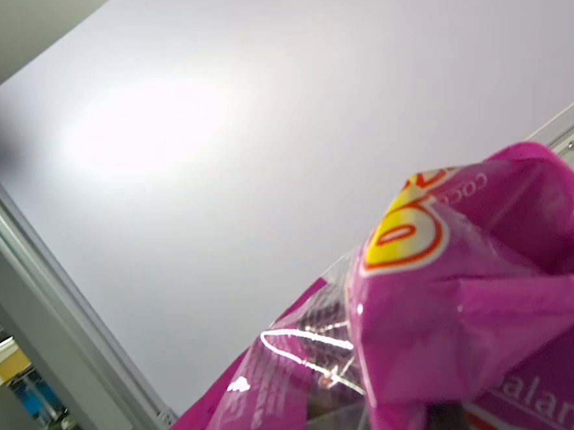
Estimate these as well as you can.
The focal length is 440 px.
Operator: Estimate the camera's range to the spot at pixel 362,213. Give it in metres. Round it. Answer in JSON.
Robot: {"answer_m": 0.65}
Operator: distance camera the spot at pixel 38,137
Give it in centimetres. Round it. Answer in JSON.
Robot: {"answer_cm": 77}
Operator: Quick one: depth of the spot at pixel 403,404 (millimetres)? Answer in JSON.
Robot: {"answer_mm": 75}
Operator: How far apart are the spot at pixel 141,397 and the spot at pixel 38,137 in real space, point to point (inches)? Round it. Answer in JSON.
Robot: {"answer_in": 16}
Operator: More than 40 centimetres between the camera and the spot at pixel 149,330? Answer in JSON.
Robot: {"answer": true}
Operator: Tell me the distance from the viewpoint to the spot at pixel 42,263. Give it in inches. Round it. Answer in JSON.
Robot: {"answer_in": 32}
